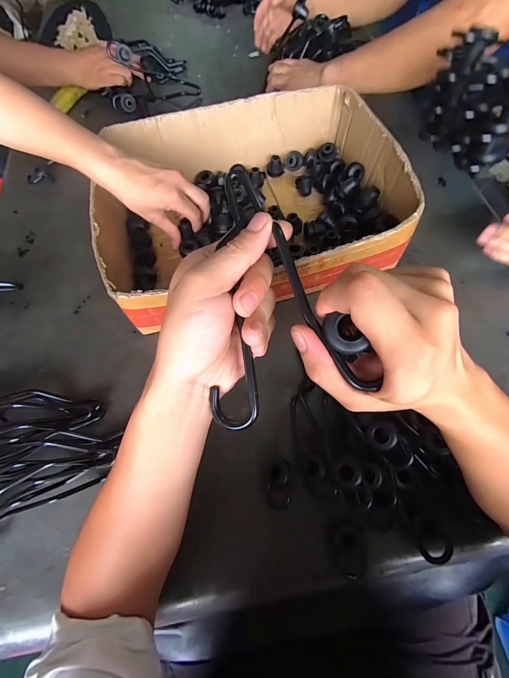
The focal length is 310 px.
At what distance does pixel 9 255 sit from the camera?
546 millimetres

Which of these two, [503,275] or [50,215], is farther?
[50,215]

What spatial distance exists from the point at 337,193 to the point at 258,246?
390mm

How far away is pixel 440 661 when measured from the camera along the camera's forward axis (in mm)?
366

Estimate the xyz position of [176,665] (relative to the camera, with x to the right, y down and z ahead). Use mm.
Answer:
(-98, 407, 380)

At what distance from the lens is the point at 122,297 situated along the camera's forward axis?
1.215ft

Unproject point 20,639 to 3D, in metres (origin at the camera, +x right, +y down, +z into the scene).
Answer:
(-0.254, 0.326, 0.330)

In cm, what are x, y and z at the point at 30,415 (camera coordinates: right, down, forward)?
(-30.4, 10.4, 41.5)

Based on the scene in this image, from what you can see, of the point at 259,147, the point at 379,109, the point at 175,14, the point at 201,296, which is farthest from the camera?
the point at 175,14

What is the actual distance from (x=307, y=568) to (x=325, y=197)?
553 millimetres

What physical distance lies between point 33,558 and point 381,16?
1.210 metres

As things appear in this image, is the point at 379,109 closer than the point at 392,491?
No

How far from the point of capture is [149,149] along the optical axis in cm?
50.6

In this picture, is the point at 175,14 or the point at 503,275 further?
the point at 175,14

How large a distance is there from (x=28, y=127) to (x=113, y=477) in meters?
0.448

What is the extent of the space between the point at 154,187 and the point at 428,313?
39.9cm

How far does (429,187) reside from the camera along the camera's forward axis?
567mm

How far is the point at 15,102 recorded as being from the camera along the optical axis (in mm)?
379

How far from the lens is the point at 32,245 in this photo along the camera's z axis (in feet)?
1.837

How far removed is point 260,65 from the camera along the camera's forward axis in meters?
0.771

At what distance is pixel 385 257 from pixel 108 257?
382mm

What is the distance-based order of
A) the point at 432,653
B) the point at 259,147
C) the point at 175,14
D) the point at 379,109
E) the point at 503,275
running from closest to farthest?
the point at 432,653 → the point at 503,275 → the point at 259,147 → the point at 379,109 → the point at 175,14

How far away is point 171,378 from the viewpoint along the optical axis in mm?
197
